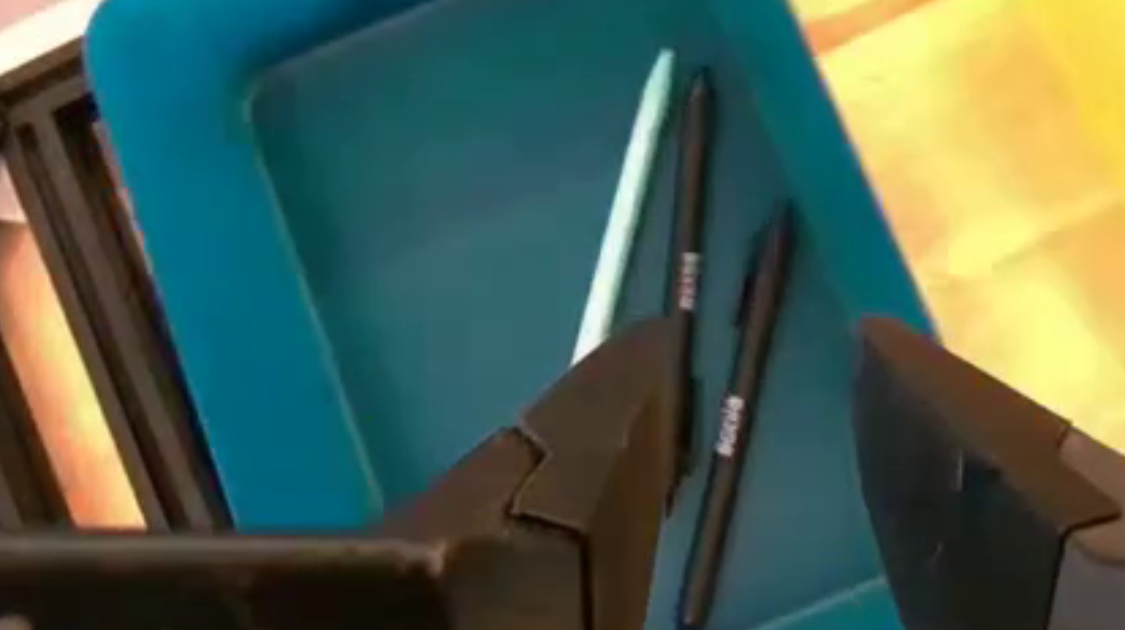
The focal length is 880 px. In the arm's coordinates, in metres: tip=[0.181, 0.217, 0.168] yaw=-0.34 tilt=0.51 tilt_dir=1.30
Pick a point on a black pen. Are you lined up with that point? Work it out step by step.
Black pen: at (762, 291)
Where the gripper would land: (750, 353)
Offset right in the picture: about 0.005 m
Offset up in the picture: about 0.020 m
Picture right, in the arm's axes = (cos(yaw), sin(yaw)) = (cos(-0.34), sin(-0.34)) = (0.943, -0.333)
Picture up, in the arm's axes = (-sin(yaw), cos(yaw)) = (0.333, 0.943)
Move = offset right * picture right + offset up * picture up = 0.005 * (0.943, -0.333) + 0.020 * (0.333, 0.943) = (0.011, 0.017) m
New position = tip + move = (0.181, 0.217) + (0.011, 0.017) = (0.192, 0.234) m
Distance to move = sqrt(0.011^2 + 0.017^2) = 0.02025 m
Lined up (within 0.02 m)? 0.02025 >= 0.02, so no
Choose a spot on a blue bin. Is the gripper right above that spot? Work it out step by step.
Blue bin: at (370, 74)
Where the gripper would land: (750, 353)
Offset right in the picture: about -0.131 m
Offset up in the picture: about 0.097 m
Picture right, in the arm's axes = (cos(yaw), sin(yaw)) = (cos(-0.34), sin(-0.34)) = (0.943, -0.333)
Picture up, in the arm's axes = (-sin(yaw), cos(yaw)) = (0.333, 0.943)
Move = offset right * picture right + offset up * picture up = -0.131 * (0.943, -0.333) + 0.097 * (0.333, 0.943) = (-0.091, 0.135) m
New position = tip + move = (0.181, 0.217) + (-0.091, 0.135) = (0.090, 0.352) m
Distance to move = sqrt((-0.091)^2 + 0.135^2) = 0.163 m
Lined up (within 0.02 m)? 0.163 >= 0.02, so no
